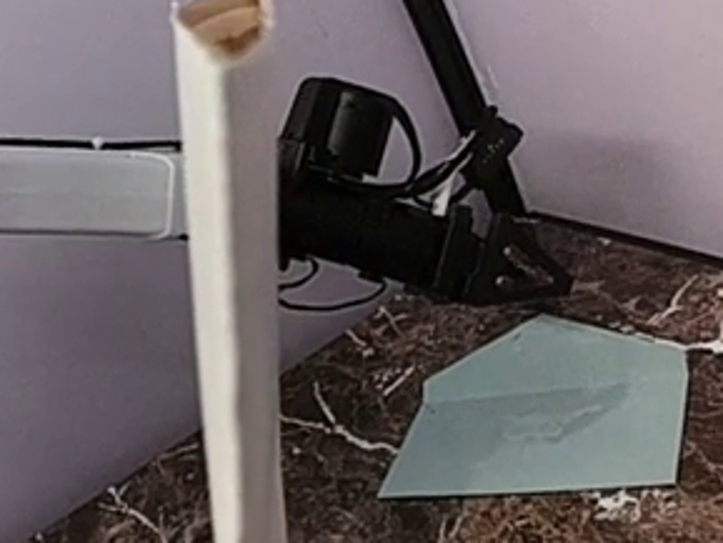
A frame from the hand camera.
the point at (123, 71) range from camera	75.4 centimeters
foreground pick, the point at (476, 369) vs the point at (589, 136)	the point at (476, 369)
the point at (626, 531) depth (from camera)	49.6 centimeters
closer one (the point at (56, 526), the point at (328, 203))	the point at (328, 203)
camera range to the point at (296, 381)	81.0 centimeters
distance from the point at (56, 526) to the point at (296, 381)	26.8 centimeters
